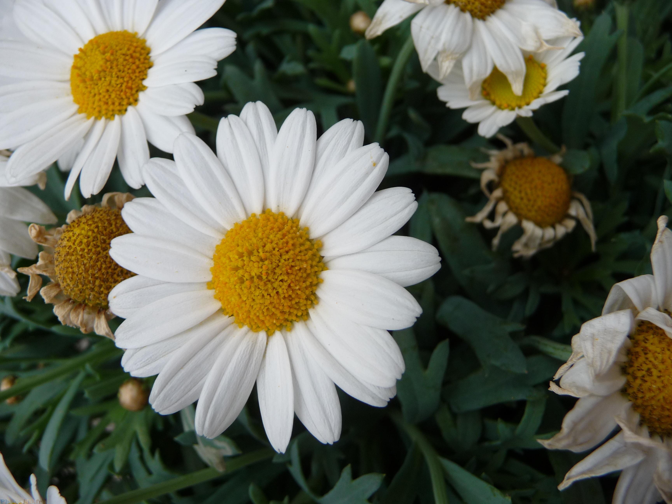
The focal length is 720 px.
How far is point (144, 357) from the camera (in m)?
0.113
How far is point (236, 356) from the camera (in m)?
0.116
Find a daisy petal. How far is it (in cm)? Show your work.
Pixel: (277, 393)
Endpoints: (274, 334), (279, 452)
Apparent size = √((279 - 274)² + (452 - 334)²) = 118 px
Actual size ≈ 1.9 cm
Distance = focal length · actual size / apparent size = 720 · 1.9 / 118 = 11.6 cm
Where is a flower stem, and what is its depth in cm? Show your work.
Pixel: (392, 88)
Endpoints: (376, 141), (410, 35)
Apparent size = √((410 - 376)² + (141 - 35)²) = 111 px
Actual size ≈ 2.3 cm
Distance = focal length · actual size / apparent size = 720 · 2.3 / 111 = 14.9 cm
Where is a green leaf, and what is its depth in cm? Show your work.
Pixel: (57, 422)
Endpoints: (39, 464), (80, 371)
Apparent size = √((80 - 39)² + (464 - 371)²) = 102 px
Actual size ≈ 2.0 cm
Distance = focal length · actual size / apparent size = 720 · 2.0 / 102 = 14.1 cm
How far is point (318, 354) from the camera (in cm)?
11.4
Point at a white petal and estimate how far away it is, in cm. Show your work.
Pixel: (313, 392)
Endpoints: (294, 324), (331, 443)
Apparent size = √((331 - 294)² + (443 - 324)²) = 125 px
Actual size ≈ 2.0 cm
Distance = focal length · actual size / apparent size = 720 · 2.0 / 125 = 11.5 cm
